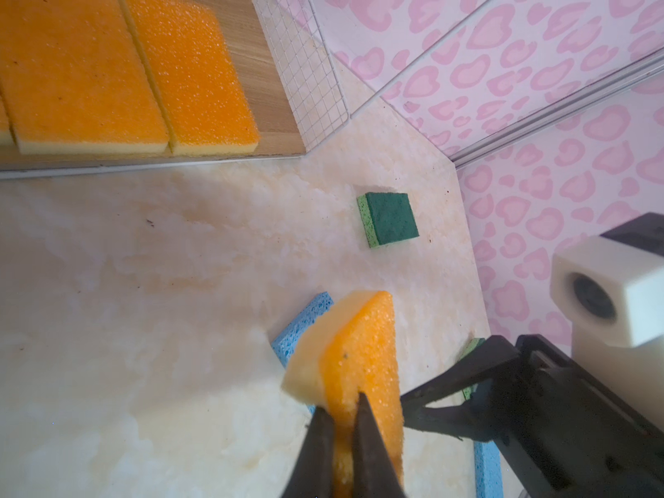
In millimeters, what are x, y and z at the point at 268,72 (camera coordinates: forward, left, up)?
(300, 67, 176)

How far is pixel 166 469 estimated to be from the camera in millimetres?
175

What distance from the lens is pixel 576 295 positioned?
117 millimetres

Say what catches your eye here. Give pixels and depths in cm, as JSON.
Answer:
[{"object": "orange sponge", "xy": [362, 345], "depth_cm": 9.5}]

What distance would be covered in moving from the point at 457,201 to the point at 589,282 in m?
0.631

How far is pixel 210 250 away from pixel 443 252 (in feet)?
1.505

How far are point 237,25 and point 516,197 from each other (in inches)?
27.17

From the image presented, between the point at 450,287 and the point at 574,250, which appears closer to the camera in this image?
the point at 574,250

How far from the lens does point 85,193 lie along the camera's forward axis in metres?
0.180

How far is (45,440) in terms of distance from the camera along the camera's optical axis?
0.476 feet

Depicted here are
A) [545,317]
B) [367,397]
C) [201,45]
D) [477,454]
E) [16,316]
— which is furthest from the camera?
[545,317]

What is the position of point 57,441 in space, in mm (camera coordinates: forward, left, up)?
(148, 141, -93)

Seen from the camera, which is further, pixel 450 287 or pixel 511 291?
pixel 511 291

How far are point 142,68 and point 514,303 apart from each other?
778mm

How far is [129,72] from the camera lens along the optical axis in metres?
0.184

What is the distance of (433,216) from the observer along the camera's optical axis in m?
0.564

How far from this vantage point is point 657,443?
110 mm

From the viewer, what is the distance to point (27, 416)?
143mm
